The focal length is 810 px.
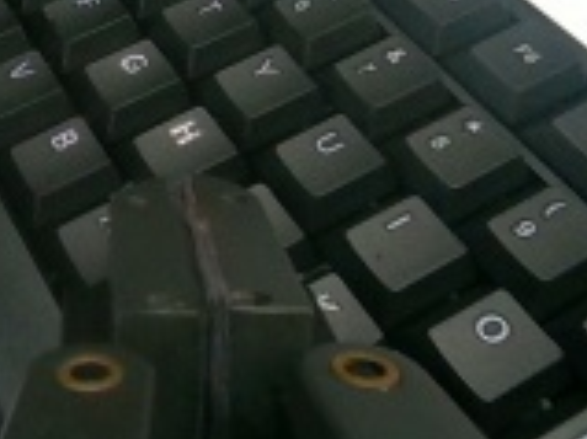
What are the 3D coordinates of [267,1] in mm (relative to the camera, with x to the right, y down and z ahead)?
(-5, -42, 158)

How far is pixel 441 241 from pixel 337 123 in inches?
1.03

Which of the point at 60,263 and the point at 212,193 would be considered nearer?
the point at 212,193

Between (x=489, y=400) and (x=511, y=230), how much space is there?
0.028m

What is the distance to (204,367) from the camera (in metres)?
0.077

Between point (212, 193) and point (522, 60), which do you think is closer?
point (212, 193)

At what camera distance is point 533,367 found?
11.9 cm

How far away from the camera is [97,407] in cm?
6.4

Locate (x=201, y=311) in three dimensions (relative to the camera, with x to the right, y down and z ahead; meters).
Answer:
(-0.009, 0.009, 0.076)

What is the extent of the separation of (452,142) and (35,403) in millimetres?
92

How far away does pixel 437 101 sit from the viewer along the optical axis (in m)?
0.146

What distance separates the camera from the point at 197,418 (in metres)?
0.078

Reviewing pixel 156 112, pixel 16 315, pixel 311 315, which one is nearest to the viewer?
pixel 311 315

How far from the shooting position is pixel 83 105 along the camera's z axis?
0.470 feet

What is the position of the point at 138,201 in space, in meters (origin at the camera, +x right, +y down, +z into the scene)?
(-0.018, -0.002, 0.093)

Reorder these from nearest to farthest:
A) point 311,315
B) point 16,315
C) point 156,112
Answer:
point 311,315 < point 16,315 < point 156,112

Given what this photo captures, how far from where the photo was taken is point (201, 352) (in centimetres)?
7.7

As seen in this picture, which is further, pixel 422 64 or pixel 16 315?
pixel 422 64

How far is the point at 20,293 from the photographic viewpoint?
11.9cm

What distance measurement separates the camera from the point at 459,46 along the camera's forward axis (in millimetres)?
155

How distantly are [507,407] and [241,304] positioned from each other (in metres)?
0.055

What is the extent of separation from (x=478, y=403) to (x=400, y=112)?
5.1 centimetres
